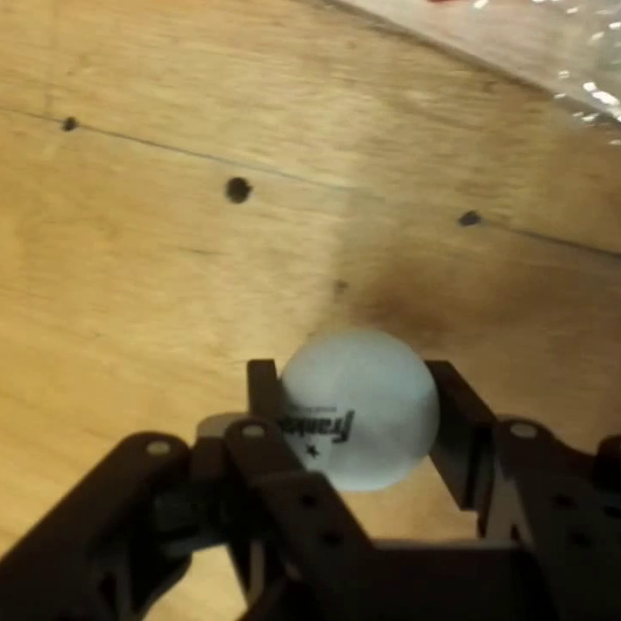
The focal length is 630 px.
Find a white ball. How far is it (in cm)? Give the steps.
Position in the image: (376, 401)
Edges: (299, 348), (416, 465)
Size in the image = √((416 − 299)² + (465 − 348)²) = 165 px
True size ≈ 3.8 cm
Depth = focal length × true size / size in the image = 630 × 3.8 / 165 = 14.5 cm
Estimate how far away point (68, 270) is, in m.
0.251
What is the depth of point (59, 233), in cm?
24.8
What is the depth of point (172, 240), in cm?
23.3
